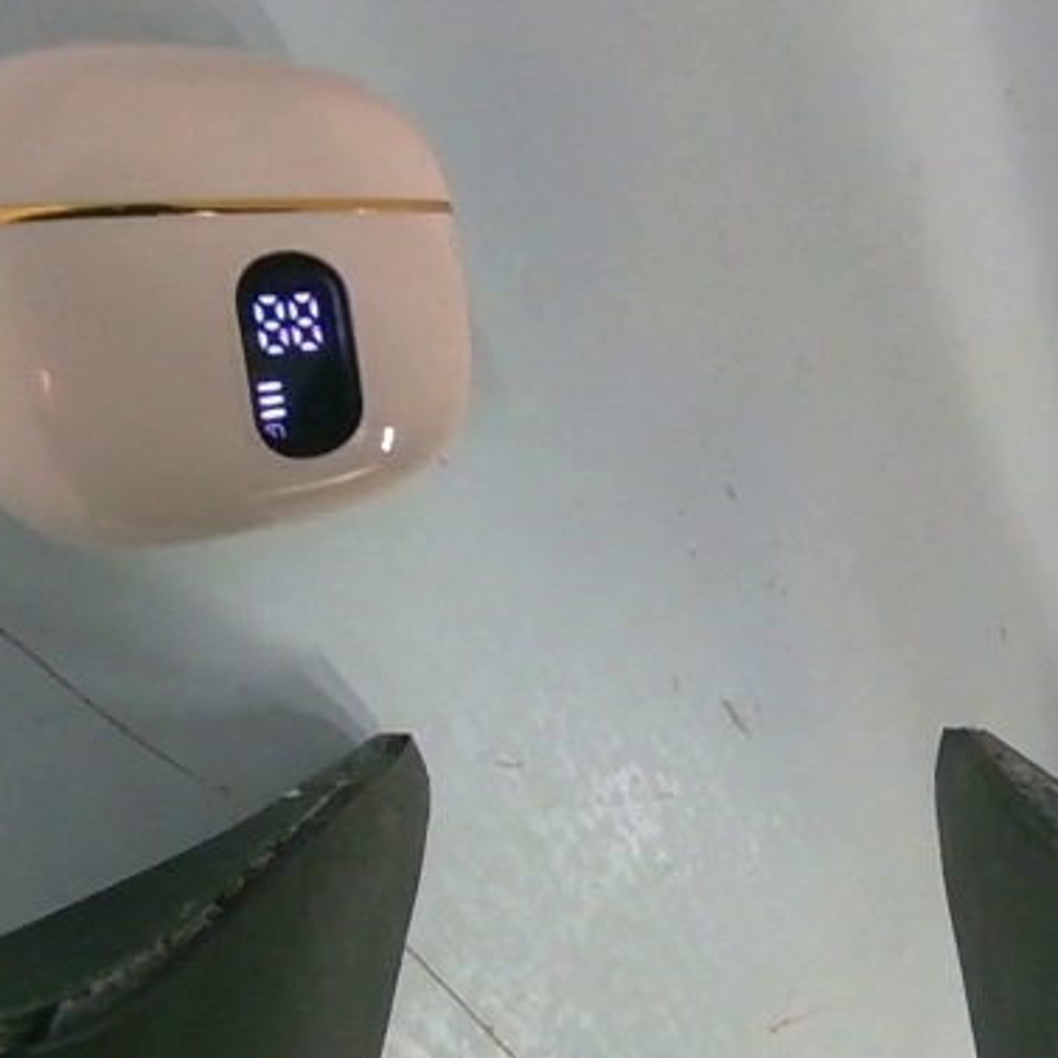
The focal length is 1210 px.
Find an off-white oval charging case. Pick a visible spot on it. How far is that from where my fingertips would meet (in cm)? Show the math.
Where the fingertips would meet: at (669, 762), depth ≈ 14.9 cm
Off-white oval charging case: at (172, 206), depth ≈ 10.1 cm
Forward = object depth - fingertip depth = 10.1 - 14.9 = -4.8 cm
Right of the fingertips ≈ -4.1 cm
Down from the fingertips ≈ -5.3 cm
Straight-line distance = sqrt(forward^2 + right^2 + down^2) = sqrt((-4.8)^2 + (-4.1)^2 + (-5.3)^2) = 8.2 cm
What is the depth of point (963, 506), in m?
0.265
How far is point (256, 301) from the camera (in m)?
0.106
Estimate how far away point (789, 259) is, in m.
0.207
